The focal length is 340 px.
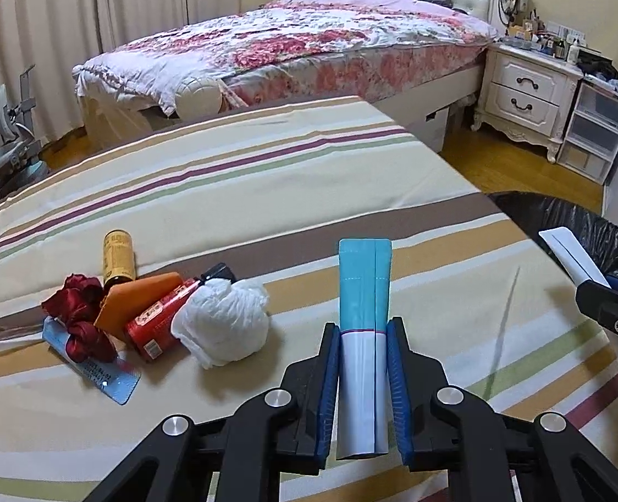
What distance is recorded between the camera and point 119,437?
0.447 feet

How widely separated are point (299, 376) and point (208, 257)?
151 mm

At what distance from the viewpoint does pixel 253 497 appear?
4.7 centimetres

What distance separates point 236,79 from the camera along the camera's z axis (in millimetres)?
635

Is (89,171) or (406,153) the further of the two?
(89,171)

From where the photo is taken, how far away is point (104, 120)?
1416 mm

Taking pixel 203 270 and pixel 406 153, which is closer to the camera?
pixel 203 270

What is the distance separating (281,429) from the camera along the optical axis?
0.231ft

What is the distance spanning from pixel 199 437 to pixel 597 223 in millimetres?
486

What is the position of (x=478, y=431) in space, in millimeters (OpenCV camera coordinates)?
(34, 39, 57)

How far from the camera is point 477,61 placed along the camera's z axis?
1388 mm

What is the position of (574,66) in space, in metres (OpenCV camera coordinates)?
(1.347, -0.995, 1.161)

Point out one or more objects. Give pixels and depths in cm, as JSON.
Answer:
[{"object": "teal-and-white tube", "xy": [365, 315], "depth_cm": 11.8}, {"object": "striped cloth", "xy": [226, 188], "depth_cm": 28.0}]

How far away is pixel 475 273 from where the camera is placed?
19.1 cm

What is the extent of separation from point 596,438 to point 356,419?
0.135 m

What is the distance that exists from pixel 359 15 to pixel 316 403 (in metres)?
1.788

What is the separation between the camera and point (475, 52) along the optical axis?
4.271 ft
